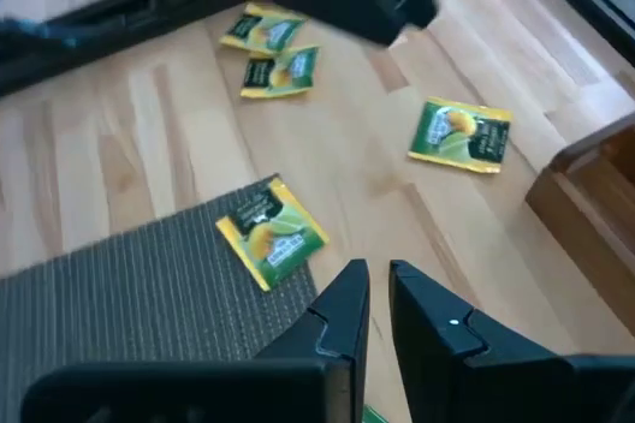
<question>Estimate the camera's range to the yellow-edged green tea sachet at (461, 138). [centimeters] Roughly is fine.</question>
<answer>Approximately 34 cm</answer>
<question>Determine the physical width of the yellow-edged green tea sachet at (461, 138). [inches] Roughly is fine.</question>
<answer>Approximately 3 in</answer>
